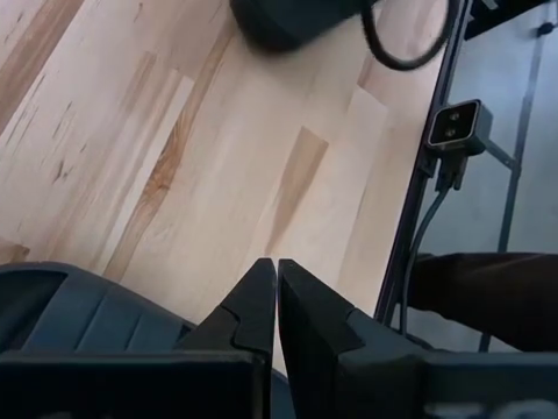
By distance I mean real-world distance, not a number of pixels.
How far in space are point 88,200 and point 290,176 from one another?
0.15 meters

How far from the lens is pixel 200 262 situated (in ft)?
0.88

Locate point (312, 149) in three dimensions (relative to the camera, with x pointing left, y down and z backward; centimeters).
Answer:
(-2.7, -5.1, -32.7)

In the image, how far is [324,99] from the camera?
33.9 centimetres

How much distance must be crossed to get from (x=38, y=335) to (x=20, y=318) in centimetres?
3.4

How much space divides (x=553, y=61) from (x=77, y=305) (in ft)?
9.71

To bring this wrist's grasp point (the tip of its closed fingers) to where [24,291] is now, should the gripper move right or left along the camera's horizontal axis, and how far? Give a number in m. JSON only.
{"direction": "left", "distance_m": 0.138}

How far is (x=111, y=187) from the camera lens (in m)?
0.24

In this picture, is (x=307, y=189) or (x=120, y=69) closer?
(x=120, y=69)

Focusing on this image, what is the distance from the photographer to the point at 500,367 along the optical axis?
3.6 centimetres

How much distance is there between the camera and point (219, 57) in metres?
0.29

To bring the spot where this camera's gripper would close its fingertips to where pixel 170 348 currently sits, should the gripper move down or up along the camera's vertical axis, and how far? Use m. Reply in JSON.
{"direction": "down", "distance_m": 0.053}

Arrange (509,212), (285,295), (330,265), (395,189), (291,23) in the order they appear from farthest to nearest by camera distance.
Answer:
1. (509,212)
2. (395,189)
3. (330,265)
4. (291,23)
5. (285,295)

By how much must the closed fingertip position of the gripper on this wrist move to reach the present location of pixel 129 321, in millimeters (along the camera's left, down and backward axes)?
(79, 39, -80)

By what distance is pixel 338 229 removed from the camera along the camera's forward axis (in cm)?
33.5

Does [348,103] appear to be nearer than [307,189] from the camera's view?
No

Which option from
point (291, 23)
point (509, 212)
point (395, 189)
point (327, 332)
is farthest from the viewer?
point (509, 212)

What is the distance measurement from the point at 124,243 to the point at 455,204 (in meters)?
1.77

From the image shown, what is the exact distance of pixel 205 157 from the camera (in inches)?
10.83

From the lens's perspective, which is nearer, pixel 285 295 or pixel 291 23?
pixel 285 295

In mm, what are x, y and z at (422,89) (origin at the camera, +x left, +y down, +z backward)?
(-150, -126, -408)

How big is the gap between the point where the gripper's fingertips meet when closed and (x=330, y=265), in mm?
223

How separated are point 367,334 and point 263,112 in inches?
10.30

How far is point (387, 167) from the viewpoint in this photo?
0.37 meters

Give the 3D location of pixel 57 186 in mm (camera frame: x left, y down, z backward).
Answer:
(138, -14, -222)

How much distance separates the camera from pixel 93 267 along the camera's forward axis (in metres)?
0.23

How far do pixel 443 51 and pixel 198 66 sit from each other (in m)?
0.29
